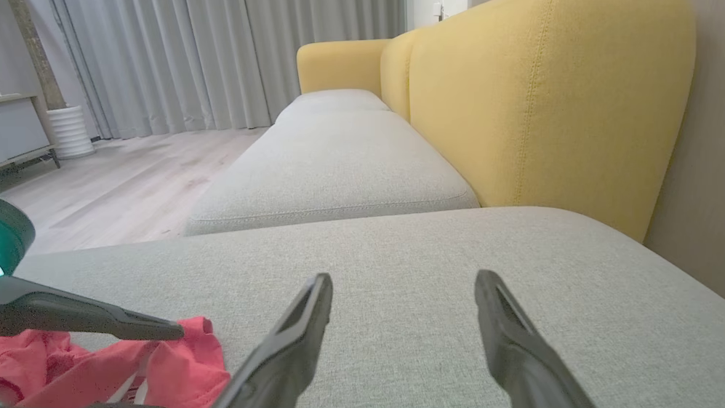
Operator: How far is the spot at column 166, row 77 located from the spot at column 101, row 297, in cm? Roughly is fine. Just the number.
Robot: 383
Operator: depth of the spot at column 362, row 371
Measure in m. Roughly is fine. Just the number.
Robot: 0.23
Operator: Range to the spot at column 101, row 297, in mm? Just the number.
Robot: 332
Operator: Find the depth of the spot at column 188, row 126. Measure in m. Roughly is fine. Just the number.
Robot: 3.75
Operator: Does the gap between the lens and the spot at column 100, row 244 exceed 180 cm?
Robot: No
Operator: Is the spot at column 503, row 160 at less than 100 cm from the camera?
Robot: Yes
